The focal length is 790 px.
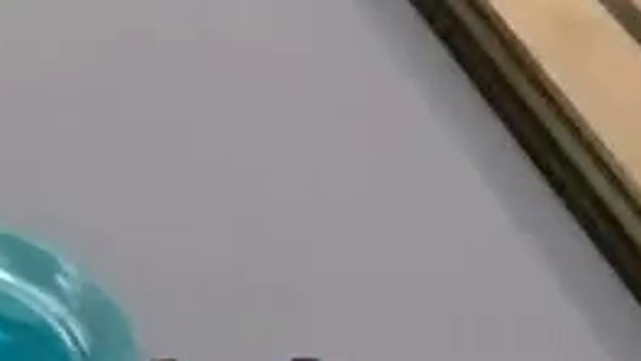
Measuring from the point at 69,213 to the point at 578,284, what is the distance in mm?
210

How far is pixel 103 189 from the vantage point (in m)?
0.316

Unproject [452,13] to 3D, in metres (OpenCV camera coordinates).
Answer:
(0.059, -0.078, 0.412)

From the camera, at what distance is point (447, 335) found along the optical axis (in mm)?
320

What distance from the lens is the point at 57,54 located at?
352 mm

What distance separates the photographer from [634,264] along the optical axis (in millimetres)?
357

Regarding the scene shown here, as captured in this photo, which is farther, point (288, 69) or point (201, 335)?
point (288, 69)

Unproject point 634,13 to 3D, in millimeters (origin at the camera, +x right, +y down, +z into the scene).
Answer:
(684, -363, 2032)

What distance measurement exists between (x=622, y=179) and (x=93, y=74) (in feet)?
0.756

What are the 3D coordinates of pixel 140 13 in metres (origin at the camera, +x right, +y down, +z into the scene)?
(-0.085, -0.079, 0.379)

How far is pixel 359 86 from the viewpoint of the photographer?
38.7 centimetres

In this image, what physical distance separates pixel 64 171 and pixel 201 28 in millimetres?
105

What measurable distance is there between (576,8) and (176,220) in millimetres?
1817

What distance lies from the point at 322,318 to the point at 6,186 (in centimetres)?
13.6

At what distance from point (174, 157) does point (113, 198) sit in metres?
0.034

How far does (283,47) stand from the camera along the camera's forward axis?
1.275 ft

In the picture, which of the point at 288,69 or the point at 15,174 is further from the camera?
the point at 288,69

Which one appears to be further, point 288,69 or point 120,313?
point 288,69

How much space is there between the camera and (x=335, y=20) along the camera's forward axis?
16.07 inches

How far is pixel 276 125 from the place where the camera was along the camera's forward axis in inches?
14.17

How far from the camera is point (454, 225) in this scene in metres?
0.353
